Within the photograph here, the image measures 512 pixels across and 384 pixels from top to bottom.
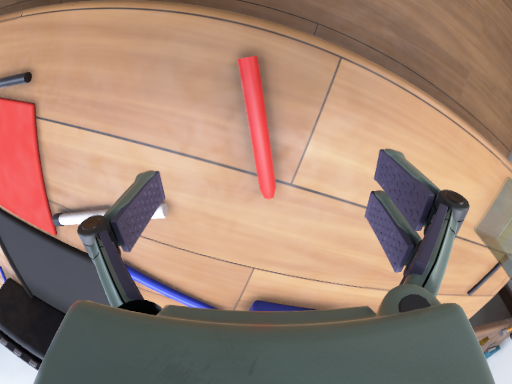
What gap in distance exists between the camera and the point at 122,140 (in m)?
0.219

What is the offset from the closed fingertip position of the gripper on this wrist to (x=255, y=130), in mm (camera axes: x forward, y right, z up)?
(64, -7, 46)

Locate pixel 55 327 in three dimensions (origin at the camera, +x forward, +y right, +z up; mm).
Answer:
(418, -543, -367)

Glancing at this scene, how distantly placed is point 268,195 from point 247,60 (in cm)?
12.2

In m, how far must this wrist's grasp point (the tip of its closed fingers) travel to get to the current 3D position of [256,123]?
0.080

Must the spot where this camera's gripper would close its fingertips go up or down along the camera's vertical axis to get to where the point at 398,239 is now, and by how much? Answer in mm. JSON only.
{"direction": "down", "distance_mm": 26}

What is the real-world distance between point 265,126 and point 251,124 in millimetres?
12

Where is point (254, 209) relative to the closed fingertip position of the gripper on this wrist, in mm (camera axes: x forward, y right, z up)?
(124, -8, -23)

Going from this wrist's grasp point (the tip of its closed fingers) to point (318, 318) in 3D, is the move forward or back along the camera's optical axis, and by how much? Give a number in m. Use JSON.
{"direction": "back", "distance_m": 0.089}

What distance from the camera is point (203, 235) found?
278mm

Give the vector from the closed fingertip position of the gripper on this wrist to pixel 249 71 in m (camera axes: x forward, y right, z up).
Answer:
(0.039, -0.011, 0.088)

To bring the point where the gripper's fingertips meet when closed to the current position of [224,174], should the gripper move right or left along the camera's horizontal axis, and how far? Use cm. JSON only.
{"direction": "left", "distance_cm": 3.7}

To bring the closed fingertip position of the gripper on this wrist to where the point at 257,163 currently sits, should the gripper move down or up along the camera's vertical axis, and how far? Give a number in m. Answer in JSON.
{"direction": "up", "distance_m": 0.021}

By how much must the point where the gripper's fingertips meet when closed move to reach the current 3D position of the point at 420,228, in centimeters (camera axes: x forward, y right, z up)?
(-4.7, 6.2, -2.0)

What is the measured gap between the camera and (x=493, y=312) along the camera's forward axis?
29.63 inches

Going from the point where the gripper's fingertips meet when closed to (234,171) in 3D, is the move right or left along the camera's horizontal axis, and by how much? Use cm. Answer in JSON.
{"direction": "left", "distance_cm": 2.7}

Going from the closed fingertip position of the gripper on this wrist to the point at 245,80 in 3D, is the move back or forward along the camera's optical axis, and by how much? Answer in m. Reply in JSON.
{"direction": "forward", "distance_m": 0.044}

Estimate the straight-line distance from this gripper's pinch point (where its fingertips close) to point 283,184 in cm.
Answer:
10.9

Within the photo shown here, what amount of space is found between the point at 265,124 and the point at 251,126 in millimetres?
12

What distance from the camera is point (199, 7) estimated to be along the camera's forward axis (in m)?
0.157
